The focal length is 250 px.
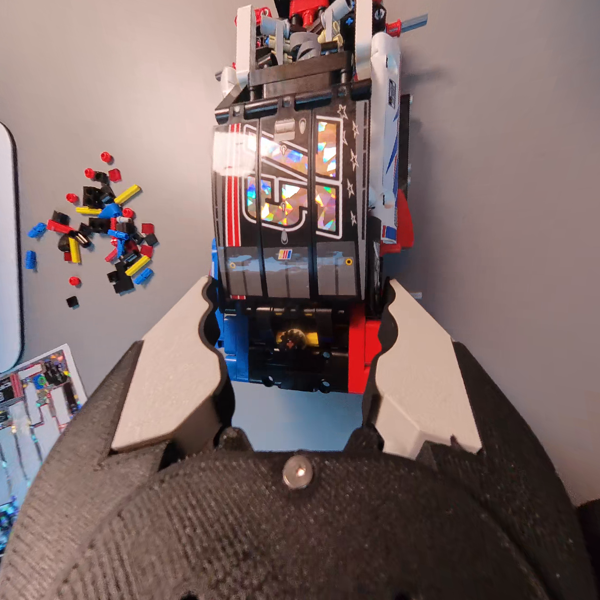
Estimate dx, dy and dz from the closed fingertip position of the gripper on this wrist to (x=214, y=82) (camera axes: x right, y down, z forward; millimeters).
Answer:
(-64, -148, 36)

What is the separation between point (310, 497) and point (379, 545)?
13 mm

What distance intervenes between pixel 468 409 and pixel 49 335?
0.311m

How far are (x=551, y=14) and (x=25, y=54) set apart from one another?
389 mm

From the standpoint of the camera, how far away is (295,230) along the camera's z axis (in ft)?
0.375

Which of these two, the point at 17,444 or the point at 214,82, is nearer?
the point at 214,82

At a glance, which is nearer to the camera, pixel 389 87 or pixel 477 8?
pixel 389 87

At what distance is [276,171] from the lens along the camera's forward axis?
11.3cm

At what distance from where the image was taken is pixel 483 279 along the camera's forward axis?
0.550ft

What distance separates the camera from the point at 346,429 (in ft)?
0.616

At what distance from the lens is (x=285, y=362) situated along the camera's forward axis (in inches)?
5.17

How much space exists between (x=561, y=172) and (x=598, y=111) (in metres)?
0.038

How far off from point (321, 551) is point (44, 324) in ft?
0.970

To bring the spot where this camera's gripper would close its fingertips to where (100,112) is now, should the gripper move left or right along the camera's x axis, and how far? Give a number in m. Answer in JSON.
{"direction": "left", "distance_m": 0.162}

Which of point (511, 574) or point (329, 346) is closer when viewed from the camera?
point (511, 574)

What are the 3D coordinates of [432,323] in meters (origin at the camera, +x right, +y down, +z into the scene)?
(0.050, 0.009, 0.096)

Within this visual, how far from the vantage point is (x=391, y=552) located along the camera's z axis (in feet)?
0.133

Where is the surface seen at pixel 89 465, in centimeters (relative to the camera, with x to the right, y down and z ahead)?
(-4.5, 3.6, 5.4)

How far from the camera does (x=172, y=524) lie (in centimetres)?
4.3

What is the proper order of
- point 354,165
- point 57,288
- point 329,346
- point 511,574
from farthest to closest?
point 57,288
point 329,346
point 354,165
point 511,574

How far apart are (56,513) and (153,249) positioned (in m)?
0.191

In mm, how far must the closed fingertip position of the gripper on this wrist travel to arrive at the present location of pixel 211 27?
201

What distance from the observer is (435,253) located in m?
0.171

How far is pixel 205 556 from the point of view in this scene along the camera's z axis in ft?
0.131

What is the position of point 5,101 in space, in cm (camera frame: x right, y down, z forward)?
(-25.5, -17.2, 21.8)

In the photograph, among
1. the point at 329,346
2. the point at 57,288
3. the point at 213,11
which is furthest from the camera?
the point at 57,288

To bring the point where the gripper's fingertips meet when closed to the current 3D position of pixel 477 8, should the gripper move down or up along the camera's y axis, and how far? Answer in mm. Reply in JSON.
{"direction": "up", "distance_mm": 169}
